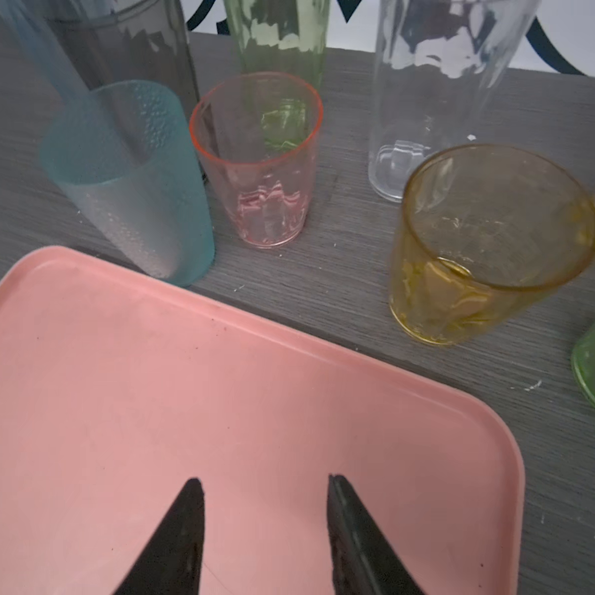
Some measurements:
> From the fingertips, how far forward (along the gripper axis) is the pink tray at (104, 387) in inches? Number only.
4.9
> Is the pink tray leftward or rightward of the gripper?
left
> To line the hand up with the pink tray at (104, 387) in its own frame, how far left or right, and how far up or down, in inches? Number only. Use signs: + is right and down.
(-4.4, 2.8)
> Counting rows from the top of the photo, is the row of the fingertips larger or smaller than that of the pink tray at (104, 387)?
larger
